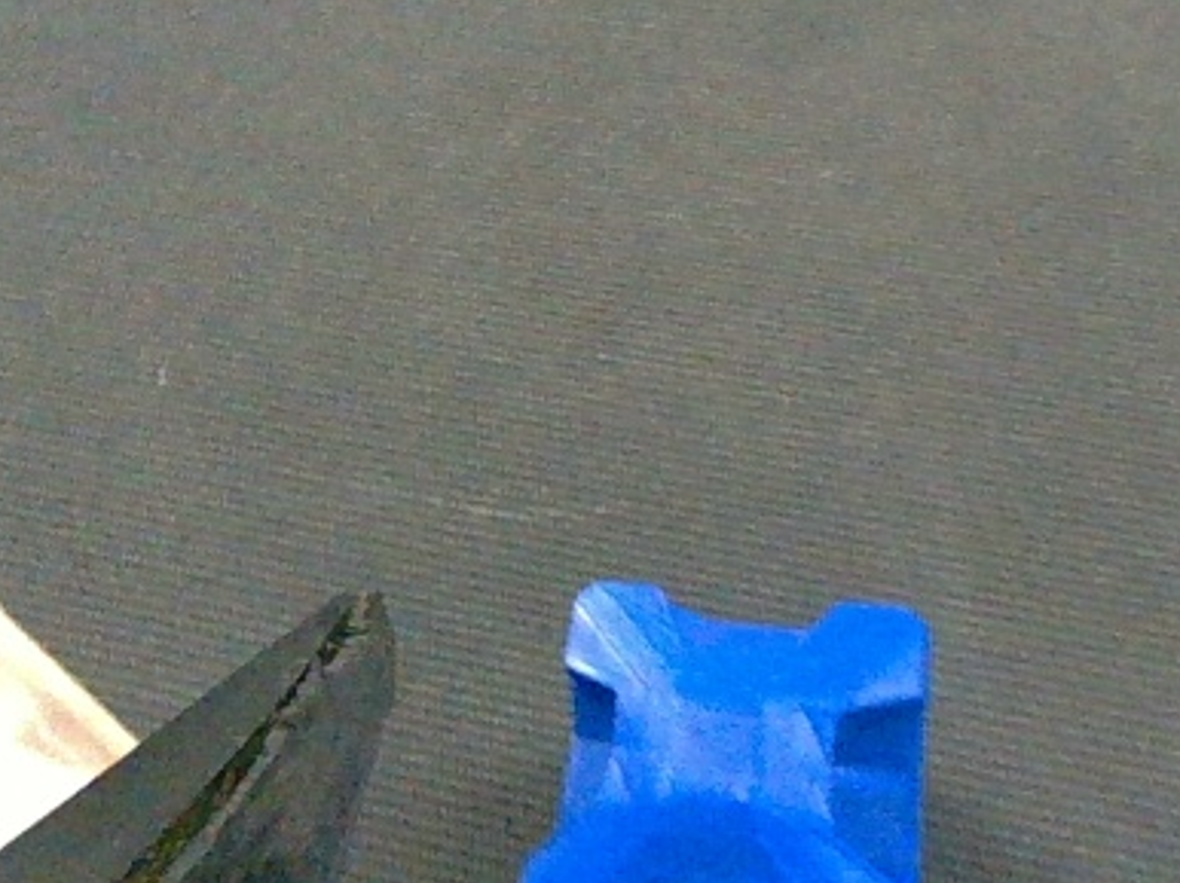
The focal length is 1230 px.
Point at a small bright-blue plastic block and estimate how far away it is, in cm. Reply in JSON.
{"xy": [732, 857], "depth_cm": 12.4}
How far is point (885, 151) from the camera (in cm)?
29.8
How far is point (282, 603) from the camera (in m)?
0.24
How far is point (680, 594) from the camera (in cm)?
23.7
